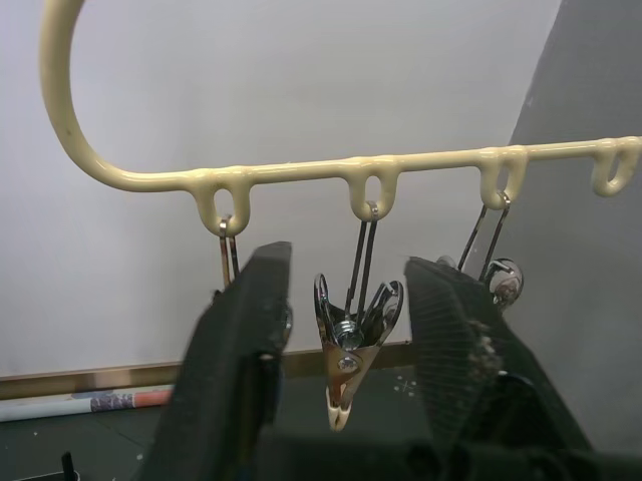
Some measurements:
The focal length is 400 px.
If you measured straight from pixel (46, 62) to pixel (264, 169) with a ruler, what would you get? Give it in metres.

Somewhere around 0.076 meters.

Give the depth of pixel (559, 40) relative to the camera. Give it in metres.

Roughly 0.759 meters.

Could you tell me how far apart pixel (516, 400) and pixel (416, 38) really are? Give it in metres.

My estimate is 0.806 meters.

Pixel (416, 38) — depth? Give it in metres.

0.739 meters from the camera.

